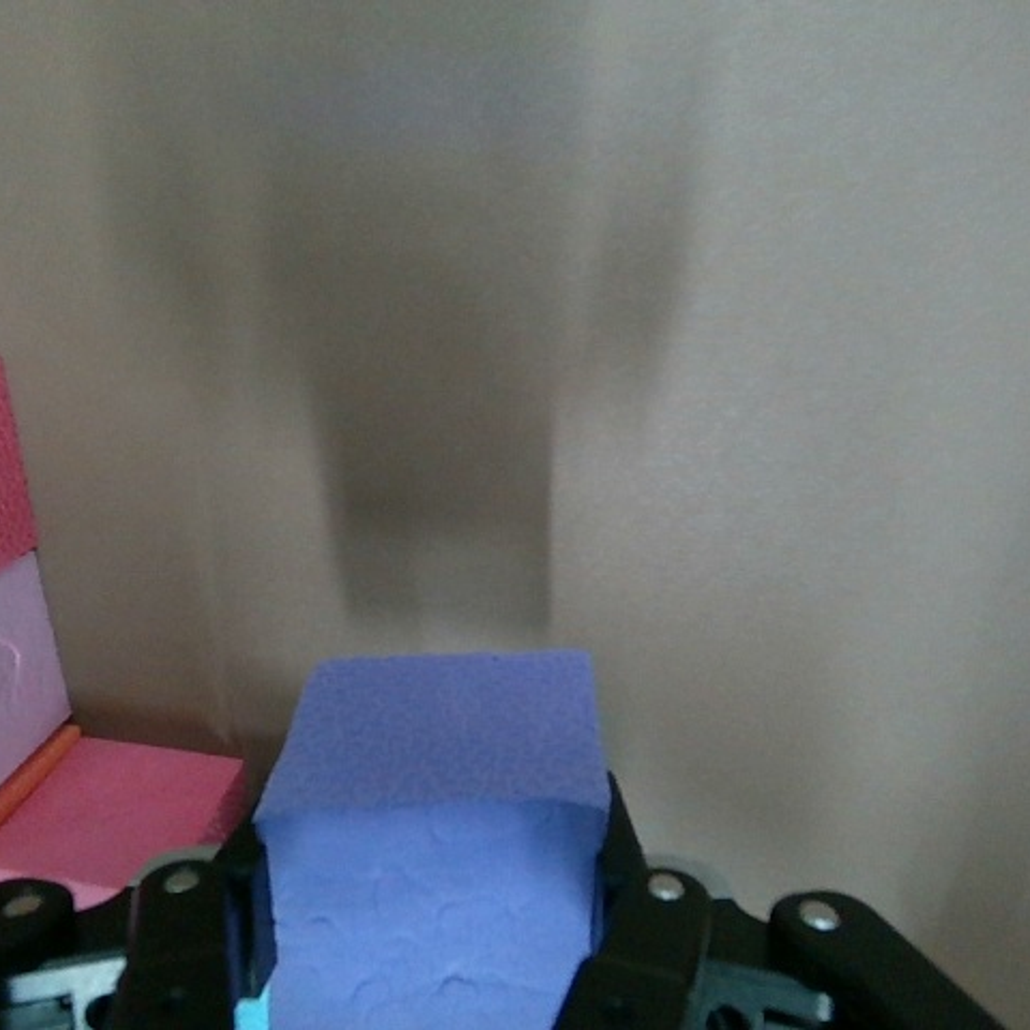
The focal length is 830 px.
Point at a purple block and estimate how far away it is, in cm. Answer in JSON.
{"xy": [432, 814], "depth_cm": 12.5}
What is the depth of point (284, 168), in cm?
20.9
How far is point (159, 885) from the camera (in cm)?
11.4
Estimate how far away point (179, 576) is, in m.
0.256
